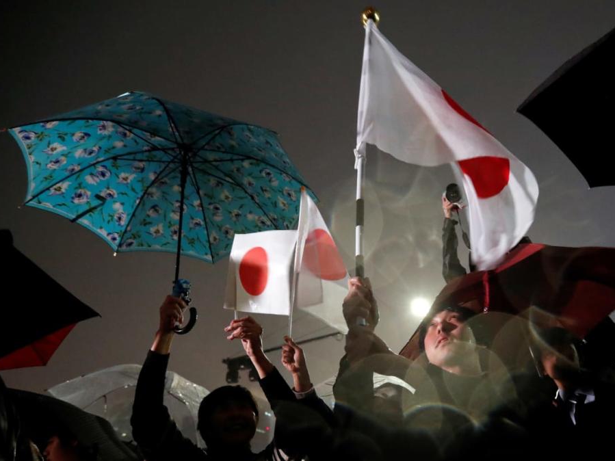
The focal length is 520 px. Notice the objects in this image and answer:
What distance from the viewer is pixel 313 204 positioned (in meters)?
3.81

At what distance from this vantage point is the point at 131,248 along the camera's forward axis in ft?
15.7

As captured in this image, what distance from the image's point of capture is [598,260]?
297cm

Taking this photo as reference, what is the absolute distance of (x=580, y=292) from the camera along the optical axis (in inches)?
114

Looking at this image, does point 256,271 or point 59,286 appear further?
point 256,271

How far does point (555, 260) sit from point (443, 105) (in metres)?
1.13

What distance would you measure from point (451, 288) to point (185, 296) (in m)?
1.62

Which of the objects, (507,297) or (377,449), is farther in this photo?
(507,297)

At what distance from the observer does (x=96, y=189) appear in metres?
4.71

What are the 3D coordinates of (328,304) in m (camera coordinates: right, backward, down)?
(0.15, -3.72, 0.53)

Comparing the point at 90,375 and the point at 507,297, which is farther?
the point at 90,375

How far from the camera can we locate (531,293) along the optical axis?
3.05 metres

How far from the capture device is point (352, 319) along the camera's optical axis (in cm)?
234

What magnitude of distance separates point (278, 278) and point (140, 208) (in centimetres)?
170

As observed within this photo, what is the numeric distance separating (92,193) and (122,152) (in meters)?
0.47

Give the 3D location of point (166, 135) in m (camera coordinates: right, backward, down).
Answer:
(-1.21, -4.45, -0.82)

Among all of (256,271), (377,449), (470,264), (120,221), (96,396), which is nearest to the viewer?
(377,449)

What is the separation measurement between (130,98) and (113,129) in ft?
1.34

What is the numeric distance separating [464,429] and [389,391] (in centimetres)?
37

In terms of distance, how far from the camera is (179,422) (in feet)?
22.5

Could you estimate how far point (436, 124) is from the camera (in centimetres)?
285

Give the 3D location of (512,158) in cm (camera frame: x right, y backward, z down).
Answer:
(104, -265, -37)

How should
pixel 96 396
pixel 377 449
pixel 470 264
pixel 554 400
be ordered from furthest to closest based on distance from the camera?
pixel 96 396
pixel 470 264
pixel 554 400
pixel 377 449
